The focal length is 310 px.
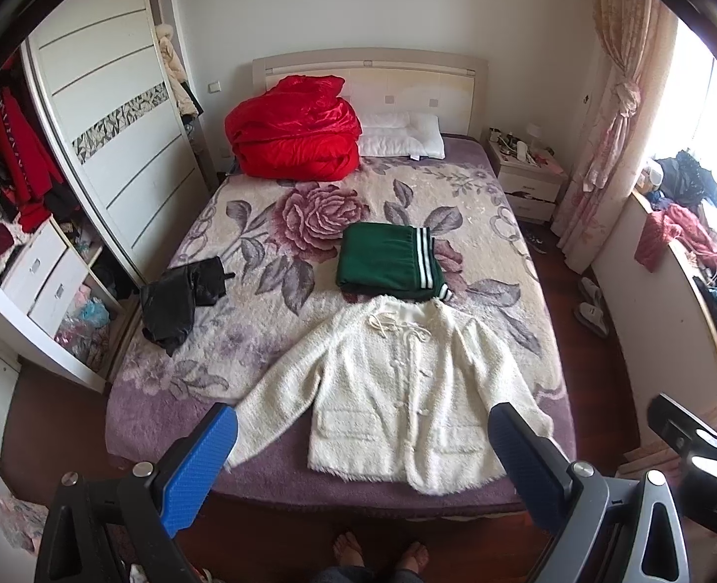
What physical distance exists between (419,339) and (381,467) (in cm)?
35.0

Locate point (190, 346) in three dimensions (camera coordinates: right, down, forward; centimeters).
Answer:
(-53.3, 16.7, 84.5)

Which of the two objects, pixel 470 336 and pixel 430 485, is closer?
pixel 430 485

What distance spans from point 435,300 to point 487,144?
1328mm

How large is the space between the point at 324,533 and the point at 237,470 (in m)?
0.477

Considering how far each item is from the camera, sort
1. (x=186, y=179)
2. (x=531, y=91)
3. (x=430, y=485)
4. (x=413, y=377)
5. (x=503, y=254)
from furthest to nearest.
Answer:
1. (x=186, y=179)
2. (x=531, y=91)
3. (x=503, y=254)
4. (x=413, y=377)
5. (x=430, y=485)

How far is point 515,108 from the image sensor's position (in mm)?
1429

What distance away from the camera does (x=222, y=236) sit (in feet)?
3.802

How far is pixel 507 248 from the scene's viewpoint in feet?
3.340

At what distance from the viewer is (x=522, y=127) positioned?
151.5 centimetres

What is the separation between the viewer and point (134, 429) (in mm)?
651

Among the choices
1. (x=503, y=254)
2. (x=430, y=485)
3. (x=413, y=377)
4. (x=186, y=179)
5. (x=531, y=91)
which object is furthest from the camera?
(x=186, y=179)

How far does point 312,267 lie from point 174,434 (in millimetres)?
694

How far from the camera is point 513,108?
143.3cm

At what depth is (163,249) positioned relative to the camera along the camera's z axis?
5.305ft

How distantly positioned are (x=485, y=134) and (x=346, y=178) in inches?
39.62

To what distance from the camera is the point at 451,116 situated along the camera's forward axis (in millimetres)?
1516

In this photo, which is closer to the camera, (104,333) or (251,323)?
(251,323)

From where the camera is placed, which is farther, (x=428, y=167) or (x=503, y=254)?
(x=428, y=167)

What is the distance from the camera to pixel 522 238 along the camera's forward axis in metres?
1.051

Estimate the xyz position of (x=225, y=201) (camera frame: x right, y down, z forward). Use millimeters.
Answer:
(-632, -440, 1312)

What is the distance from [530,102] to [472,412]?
1.808 meters

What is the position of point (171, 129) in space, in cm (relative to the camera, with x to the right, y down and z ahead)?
(-117.3, -105.5, 145.3)
